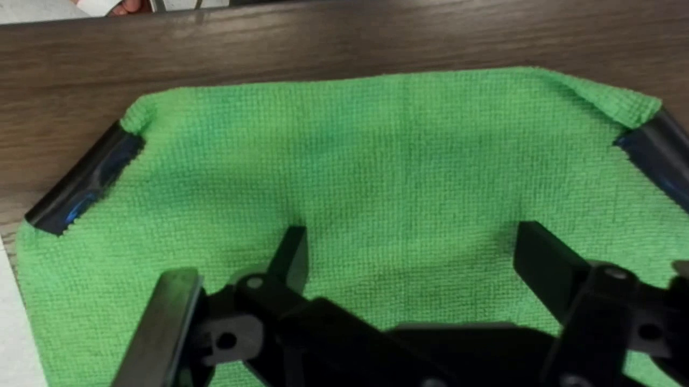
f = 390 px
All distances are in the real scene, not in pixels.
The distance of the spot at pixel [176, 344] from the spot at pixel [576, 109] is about 0.16 metres.
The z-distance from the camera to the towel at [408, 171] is 0.15 metres.
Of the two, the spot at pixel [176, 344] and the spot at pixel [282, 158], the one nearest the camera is the spot at pixel [176, 344].
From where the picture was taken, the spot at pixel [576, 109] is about 0.15 metres away.
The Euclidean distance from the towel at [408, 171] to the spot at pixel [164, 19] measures 0.11 metres.
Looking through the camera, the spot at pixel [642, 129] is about 0.14 metres away.
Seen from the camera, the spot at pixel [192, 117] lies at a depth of 0.14 metres.
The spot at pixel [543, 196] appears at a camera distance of 0.16 metres.
